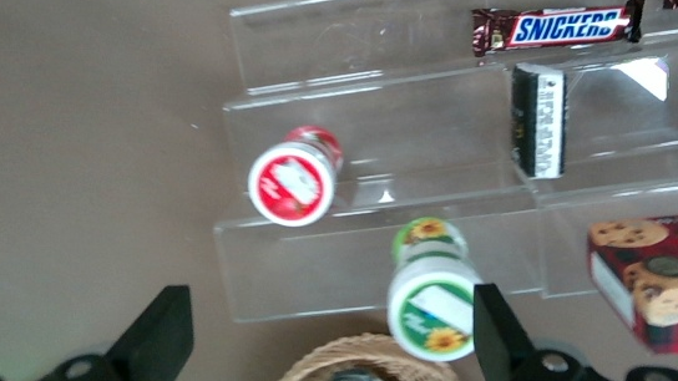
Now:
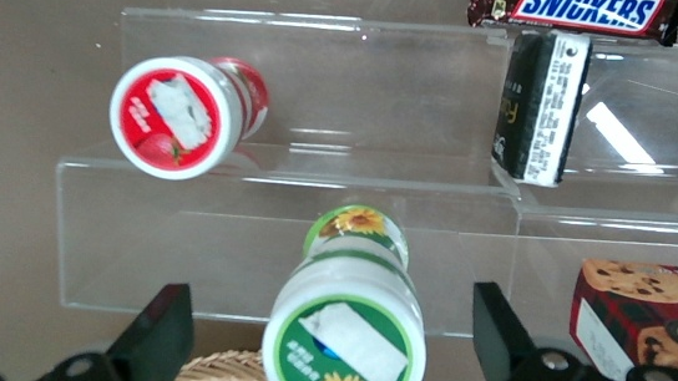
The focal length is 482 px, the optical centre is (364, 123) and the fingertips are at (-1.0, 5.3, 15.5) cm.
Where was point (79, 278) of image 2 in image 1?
[242, 302]
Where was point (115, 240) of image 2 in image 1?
[264, 272]
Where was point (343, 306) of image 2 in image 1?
[433, 287]
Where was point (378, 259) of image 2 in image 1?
[447, 254]
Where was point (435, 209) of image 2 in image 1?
[478, 209]
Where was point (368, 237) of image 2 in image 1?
[437, 239]
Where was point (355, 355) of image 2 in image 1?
[447, 314]
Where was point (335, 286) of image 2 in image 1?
[426, 276]
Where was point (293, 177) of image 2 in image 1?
[373, 206]
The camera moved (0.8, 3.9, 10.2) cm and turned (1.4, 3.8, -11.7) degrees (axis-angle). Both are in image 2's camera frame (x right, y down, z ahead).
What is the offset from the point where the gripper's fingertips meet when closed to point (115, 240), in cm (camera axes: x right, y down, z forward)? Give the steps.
In image 1: (264, 272)
Lens distortion: small
With the camera's turn undone = (264, 272) rotated by (-1.4, -3.8, 11.7) degrees = (199, 260)
Disparity in x = 199 − 115 = 84 px
Pixels from centre = 199 − 364 = -165 px
Depth = (focal length × move right − pixels from centre × move ahead) ÷ disparity = (482 × 0.8 − (-165) × 10.2) ÷ 84 = (385.6 − (-1683)) ÷ 84 = 2068.6 ÷ 84 = 24.6 cm
Right of the camera ≈ -12.9 cm
Down from the camera ≈ 6.0 cm
Offset = (right, down, depth) − fingertips = (-12.9, 6.0, 24.6) − (-1.0, 5.3, 15.5) = (-11.9, 0.7, 9.1) cm
Between the fingers? no
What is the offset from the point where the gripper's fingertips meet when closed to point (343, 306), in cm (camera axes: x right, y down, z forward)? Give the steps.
In image 1: (433, 287)
Lens distortion: small, but the shift is too small to rely on once the turn is undone
Estimated depth ≈ 15.4 cm
Right of the camera = (x − centre x) × depth ÷ focal length = (343 − 364) × 15.4 ÷ 482 = -0.7 cm
Down from the camera = (y − centre y) × depth ÷ focal length = (306 − 123) × 15.4 ÷ 482 = 5.8 cm
Offset = (right, down, depth) − fingertips = (-0.7, 5.8, 15.4) − (-1.0, 5.3, 15.5) = (0.3, 0.5, -0.1) cm
Between the fingers? yes
